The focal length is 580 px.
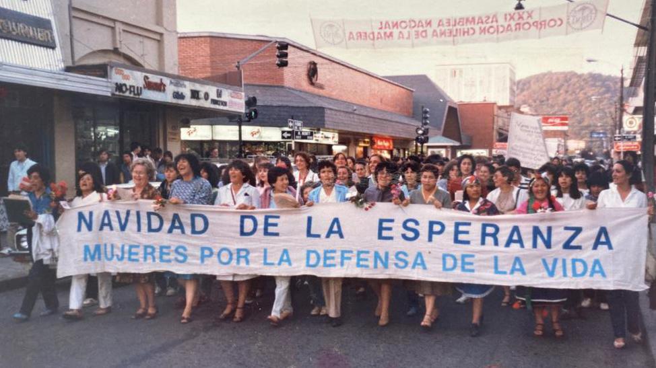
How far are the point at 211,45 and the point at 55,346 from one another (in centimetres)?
2348

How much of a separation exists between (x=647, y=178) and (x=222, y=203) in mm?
9475

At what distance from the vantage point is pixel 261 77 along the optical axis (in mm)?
28141

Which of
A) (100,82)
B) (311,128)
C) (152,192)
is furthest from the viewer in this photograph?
(311,128)

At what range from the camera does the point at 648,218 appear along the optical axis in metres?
5.41

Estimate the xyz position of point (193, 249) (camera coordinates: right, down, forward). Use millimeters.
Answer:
(-1442, 708, 6191)

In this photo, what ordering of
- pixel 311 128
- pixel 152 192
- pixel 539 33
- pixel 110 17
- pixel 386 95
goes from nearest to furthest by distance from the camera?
pixel 152 192, pixel 539 33, pixel 110 17, pixel 311 128, pixel 386 95

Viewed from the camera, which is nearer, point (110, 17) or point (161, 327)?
point (161, 327)

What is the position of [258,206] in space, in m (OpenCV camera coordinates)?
(-0.78, 0.25, 6.43)

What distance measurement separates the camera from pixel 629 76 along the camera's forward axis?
50.9 m

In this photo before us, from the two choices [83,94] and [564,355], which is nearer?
[564,355]

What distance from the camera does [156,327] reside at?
585cm

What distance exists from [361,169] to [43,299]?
4.57 meters

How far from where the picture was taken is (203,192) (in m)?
6.40

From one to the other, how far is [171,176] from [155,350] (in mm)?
2283

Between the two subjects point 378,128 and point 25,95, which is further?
point 378,128

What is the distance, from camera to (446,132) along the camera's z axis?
5728cm

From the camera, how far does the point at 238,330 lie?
579cm

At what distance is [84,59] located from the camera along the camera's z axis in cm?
1398

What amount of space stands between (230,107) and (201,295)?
1114 centimetres

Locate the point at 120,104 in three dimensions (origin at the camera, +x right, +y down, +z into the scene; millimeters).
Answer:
(-5480, -2103, 15266)

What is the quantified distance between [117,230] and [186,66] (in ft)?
74.3

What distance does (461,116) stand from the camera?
66562mm
